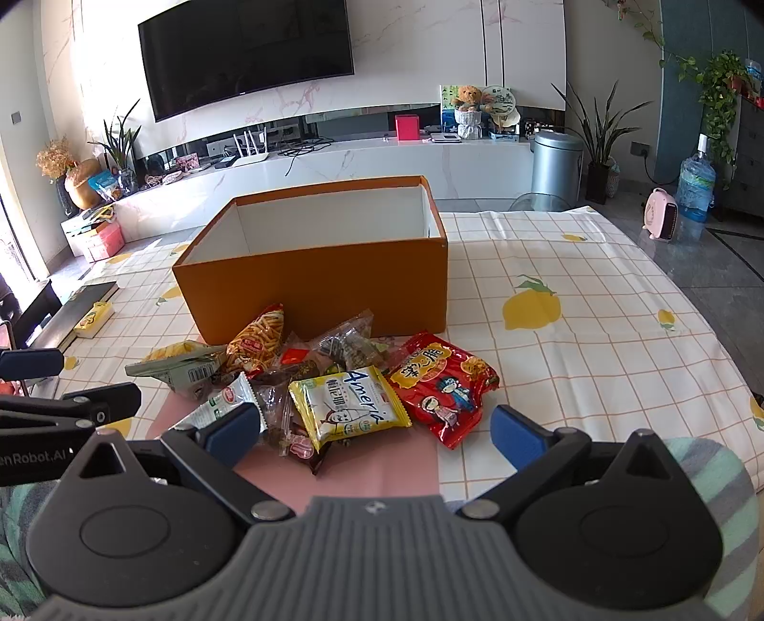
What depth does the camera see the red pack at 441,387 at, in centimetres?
30.5 centimetres.
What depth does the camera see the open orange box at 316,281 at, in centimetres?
35.1 centimetres.
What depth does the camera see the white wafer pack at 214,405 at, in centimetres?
29.2 centimetres.
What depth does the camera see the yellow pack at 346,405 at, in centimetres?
28.7 centimetres.
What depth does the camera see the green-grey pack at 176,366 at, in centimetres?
29.5 centimetres.
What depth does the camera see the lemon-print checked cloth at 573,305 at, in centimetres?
40.8 centimetres.
